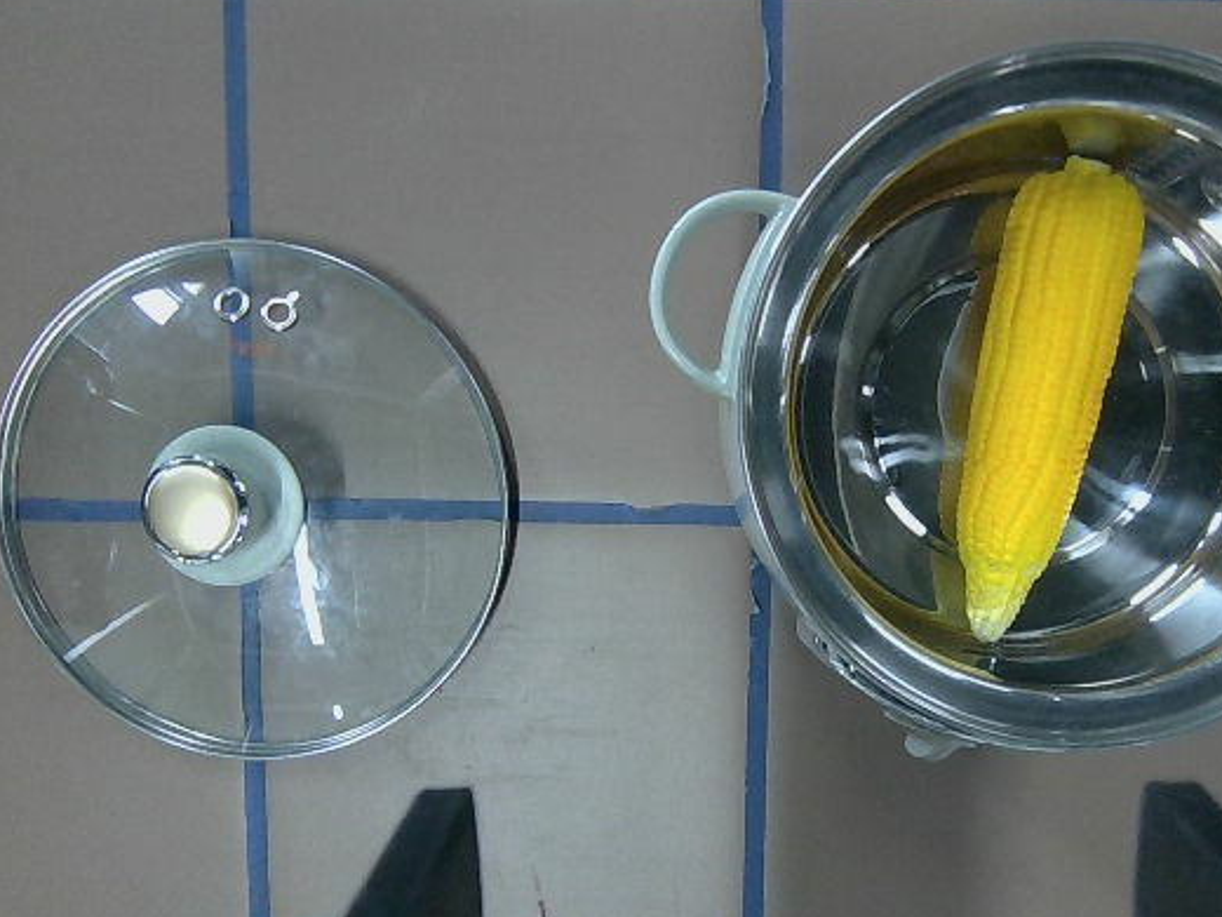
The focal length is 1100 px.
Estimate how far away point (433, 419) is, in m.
0.504
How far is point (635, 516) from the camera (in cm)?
50.9
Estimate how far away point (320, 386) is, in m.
0.503
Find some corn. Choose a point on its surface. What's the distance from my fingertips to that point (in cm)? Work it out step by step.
Where the fingertips would meet: pixel (805, 815), depth ≈ 15.9 cm
Corn: pixel (1070, 252), depth ≈ 41.3 cm
Forward = object depth - fingertip depth = 41.3 - 15.9 = 25.4 cm
Right of the fingertips ≈ 11.8 cm
Down from the fingertips ≈ -15.0 cm
Distance = √(forward² + right² + down²) = √(25.4² + 11.8² + (-15.0)²) = 31.8 cm
